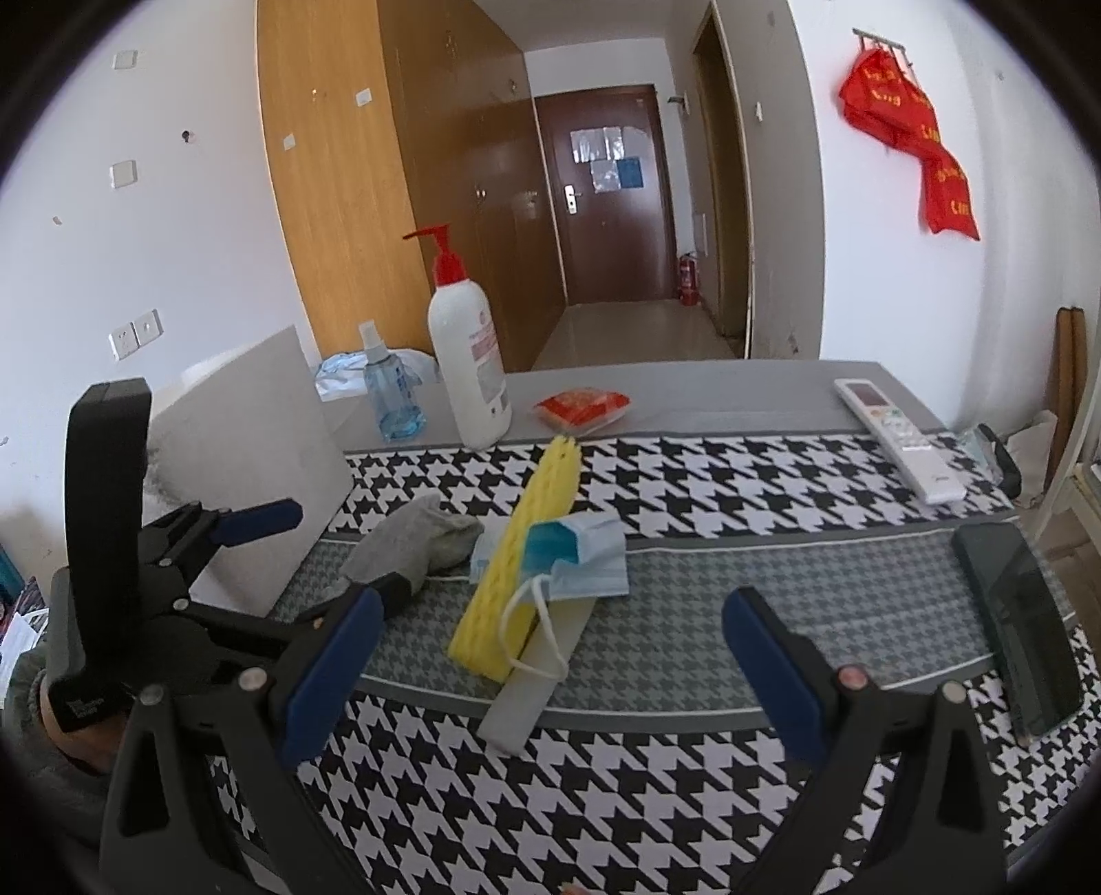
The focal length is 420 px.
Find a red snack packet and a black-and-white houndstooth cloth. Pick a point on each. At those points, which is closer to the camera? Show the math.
Red snack packet: at (579, 412), depth ≈ 36.4 cm
Black-and-white houndstooth cloth: at (605, 812), depth ≈ 13.1 cm
Comparison: 13.1 < 36.4
Closer to the camera: black-and-white houndstooth cloth
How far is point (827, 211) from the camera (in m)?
0.841
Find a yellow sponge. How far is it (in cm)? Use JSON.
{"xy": [548, 495], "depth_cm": 18.6}
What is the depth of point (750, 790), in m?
0.124
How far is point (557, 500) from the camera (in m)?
0.189
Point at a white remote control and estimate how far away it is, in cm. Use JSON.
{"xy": [873, 405], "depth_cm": 30.7}
